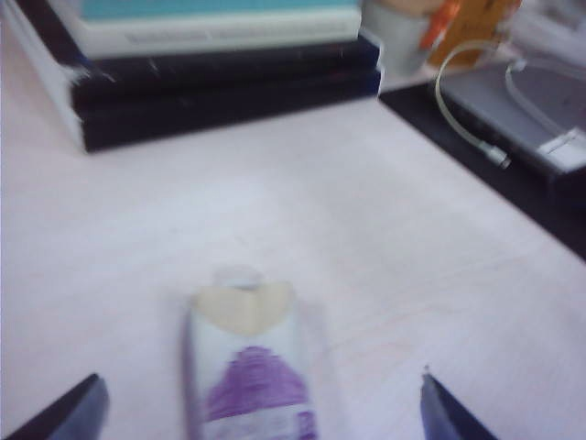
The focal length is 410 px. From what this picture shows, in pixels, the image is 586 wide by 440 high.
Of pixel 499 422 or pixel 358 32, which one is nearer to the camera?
pixel 499 422

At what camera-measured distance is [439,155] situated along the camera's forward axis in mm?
374

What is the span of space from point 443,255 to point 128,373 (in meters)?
0.206

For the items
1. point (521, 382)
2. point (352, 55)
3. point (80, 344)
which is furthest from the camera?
point (352, 55)

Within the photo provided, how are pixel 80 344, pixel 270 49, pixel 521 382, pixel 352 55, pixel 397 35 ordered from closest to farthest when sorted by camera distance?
1. pixel 80 344
2. pixel 521 382
3. pixel 270 49
4. pixel 352 55
5. pixel 397 35

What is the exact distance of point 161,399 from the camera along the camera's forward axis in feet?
0.594

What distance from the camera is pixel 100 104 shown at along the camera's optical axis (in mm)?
269

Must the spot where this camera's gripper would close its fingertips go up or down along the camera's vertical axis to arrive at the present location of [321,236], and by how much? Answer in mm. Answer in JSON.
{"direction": "up", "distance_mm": 28}

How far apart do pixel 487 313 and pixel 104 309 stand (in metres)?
0.218

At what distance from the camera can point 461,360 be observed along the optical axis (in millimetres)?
230

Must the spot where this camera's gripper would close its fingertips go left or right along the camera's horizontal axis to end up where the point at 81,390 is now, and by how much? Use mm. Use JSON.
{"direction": "left", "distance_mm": 37}

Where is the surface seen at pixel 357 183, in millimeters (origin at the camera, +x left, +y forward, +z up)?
(-43, 318, 29)

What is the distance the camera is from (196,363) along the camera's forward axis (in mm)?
169

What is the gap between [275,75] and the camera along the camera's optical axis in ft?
1.132

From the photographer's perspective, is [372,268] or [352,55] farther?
[352,55]

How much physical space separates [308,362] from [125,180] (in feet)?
0.531

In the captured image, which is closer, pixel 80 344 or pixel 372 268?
pixel 80 344

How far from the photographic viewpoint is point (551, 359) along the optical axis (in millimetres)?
244

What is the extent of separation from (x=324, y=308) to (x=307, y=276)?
23 millimetres

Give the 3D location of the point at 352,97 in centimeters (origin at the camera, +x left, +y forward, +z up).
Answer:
(-5.0, 40.7, 12.1)

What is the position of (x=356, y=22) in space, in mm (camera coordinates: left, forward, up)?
(-52, 390, 186)

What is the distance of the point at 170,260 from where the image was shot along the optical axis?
0.760ft

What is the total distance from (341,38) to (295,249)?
0.232 m

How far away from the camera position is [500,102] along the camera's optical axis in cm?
42.5

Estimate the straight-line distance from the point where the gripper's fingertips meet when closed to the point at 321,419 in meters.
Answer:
0.111

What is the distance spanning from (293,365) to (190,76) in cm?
21.9

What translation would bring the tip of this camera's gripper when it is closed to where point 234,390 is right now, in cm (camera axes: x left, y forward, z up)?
(1.6, 6.7, -2.7)
